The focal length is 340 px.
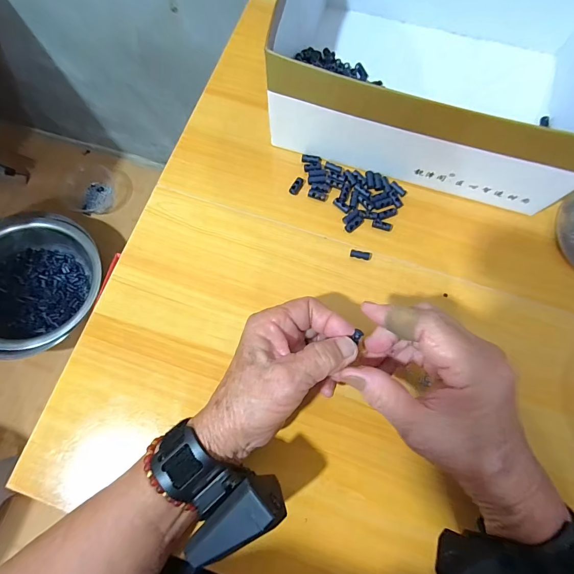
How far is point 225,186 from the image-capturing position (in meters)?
0.355

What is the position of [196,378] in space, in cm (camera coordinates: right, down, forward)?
(-8.2, 8.3, 30.4)

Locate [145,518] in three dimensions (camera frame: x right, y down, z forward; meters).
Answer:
(-0.092, 0.151, 0.220)

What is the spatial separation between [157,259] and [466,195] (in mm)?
318

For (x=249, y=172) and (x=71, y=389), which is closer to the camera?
(x=71, y=389)

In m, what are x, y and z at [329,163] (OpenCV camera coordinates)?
(0.045, -0.131, 0.357)

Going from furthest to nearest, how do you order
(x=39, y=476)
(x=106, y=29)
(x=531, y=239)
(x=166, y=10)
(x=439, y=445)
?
1. (x=106, y=29)
2. (x=166, y=10)
3. (x=531, y=239)
4. (x=39, y=476)
5. (x=439, y=445)

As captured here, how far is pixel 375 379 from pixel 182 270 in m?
0.206

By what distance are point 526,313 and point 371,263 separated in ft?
0.498

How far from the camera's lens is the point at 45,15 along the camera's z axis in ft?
1.903

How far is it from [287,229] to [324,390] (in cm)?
16.2

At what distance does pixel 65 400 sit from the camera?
299 mm

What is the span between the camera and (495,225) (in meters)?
0.348

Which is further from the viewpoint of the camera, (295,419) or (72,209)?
(72,209)

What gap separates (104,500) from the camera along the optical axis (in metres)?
0.228

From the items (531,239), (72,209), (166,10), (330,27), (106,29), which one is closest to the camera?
(531,239)

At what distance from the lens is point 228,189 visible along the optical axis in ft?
1.164

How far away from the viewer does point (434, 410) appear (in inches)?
8.23

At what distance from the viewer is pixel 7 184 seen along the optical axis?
3.019 feet

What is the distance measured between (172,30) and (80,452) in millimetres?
594

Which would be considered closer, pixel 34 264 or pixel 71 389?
pixel 71 389

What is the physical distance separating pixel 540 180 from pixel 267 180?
0.254 metres

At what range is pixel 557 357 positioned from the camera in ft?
1.008
